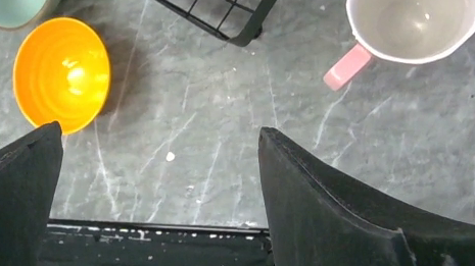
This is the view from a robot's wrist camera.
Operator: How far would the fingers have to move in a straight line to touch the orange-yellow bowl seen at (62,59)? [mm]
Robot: 381 mm, roughly.
